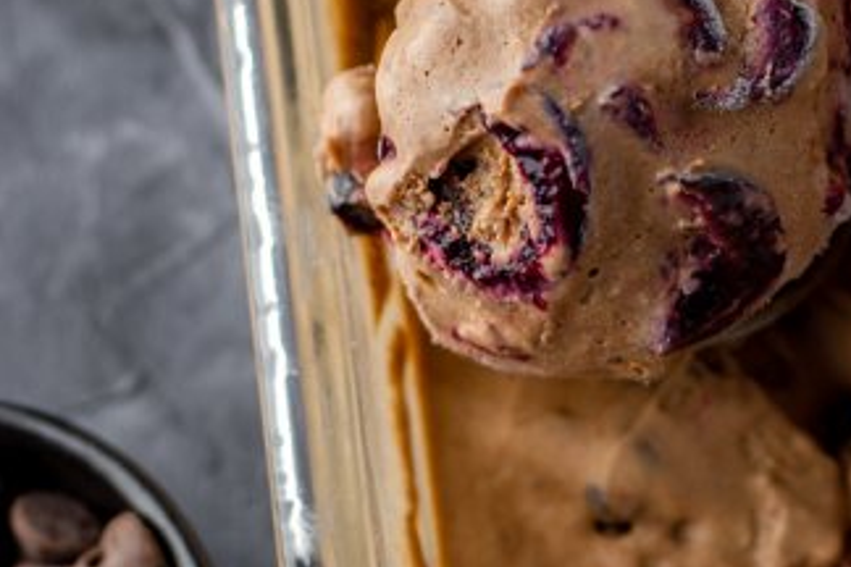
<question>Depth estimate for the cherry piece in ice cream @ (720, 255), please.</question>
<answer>32.2 cm</answer>
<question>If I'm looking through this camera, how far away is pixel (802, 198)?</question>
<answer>32.6 cm</answer>
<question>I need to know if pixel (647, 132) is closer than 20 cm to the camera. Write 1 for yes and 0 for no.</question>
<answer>0</answer>
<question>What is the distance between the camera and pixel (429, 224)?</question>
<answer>32.2 cm</answer>
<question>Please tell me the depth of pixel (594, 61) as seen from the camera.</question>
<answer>31.8 cm</answer>
